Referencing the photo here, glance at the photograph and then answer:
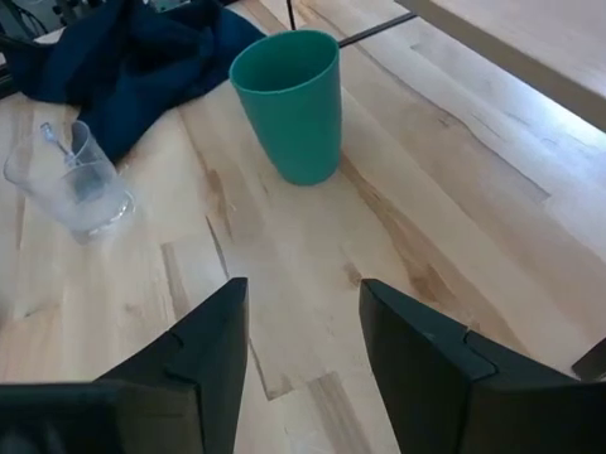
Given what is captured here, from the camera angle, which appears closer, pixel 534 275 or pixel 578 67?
pixel 578 67

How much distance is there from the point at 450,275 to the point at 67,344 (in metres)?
0.28

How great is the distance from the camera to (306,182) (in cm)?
34.5

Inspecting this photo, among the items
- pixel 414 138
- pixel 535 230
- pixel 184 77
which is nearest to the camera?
pixel 535 230

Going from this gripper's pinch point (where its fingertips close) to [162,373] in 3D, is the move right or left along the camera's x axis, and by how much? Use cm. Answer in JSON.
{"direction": "left", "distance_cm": 2.3}

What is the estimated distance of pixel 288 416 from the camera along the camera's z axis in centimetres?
24.2

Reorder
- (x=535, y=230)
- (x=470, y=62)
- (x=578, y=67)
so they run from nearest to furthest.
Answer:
(x=578, y=67) < (x=535, y=230) < (x=470, y=62)

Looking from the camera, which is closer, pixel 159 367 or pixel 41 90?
pixel 159 367

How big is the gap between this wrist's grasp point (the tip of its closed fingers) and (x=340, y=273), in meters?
0.18

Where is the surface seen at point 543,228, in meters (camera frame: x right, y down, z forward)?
(0.161, 0.001, 0.285)

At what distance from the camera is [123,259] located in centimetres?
33.6

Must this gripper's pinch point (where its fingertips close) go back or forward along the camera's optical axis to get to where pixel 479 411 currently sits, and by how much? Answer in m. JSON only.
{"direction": "back", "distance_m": 0.049}

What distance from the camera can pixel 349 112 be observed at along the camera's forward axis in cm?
39.8

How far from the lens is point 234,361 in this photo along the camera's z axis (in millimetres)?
80

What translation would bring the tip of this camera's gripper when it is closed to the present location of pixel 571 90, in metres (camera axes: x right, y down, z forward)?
(0.094, -0.067, 0.044)

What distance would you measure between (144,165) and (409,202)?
26.1cm

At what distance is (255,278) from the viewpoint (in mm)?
303

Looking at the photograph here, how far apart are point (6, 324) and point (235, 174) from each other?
226 mm

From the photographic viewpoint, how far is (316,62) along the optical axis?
0.31m

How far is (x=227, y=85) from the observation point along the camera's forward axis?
1.539 ft

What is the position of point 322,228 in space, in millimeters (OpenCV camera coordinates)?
(14, 1, 319)

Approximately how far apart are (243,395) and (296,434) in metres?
0.04

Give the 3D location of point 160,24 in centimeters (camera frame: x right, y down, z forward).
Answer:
(-17.8, -25.4, 49.9)

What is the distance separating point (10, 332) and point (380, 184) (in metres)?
0.32

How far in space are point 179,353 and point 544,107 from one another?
38.3 cm

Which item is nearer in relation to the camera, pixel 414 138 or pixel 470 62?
pixel 414 138

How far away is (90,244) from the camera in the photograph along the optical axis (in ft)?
1.16
